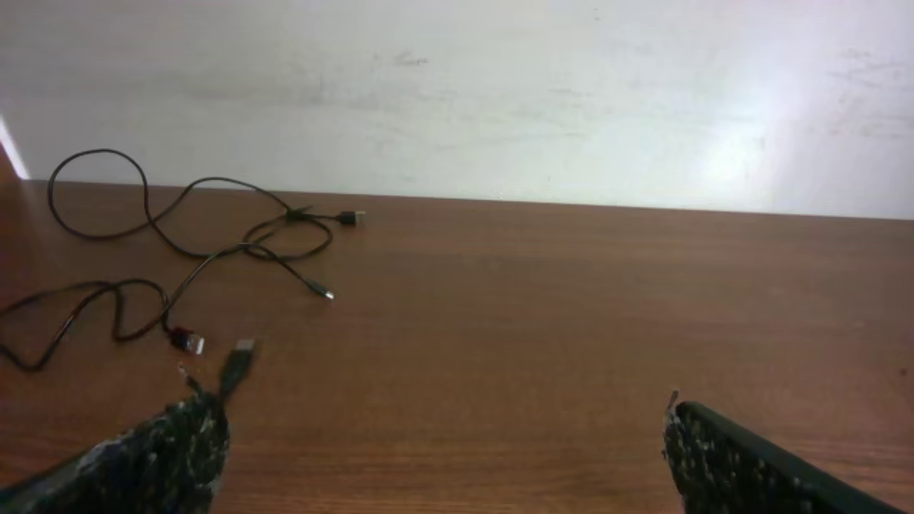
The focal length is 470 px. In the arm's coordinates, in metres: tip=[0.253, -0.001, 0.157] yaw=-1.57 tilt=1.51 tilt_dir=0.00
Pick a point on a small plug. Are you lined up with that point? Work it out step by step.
Small plug: pixel (189, 341)
Where the gripper would land if lowered vertically: below the image
Gap right in the image: about -0.198 m
Gap up in the image: about 0.204 m
Image right, in the arm's axes = (cos(yaw), sin(yaw)) = (cos(-1.57), sin(-1.57)) = (0.001, -1.000)
Image up, in the arm's axes = (-sin(yaw), cos(yaw)) = (1.000, 0.001)
Move = gap right * image right + gap up * image up = -0.198 * (0.001, -1.000) + 0.204 * (1.000, 0.001) = (0.204, 0.198) m
Goal = tip + move = (0.253, -0.001) + (0.204, 0.198) = (0.457, 0.197) m
Distance to move = sqrt(0.204^2 + 0.198^2) = 0.284 m
Lined up (within 0.02 m)? 0.284 >= 0.02, so no
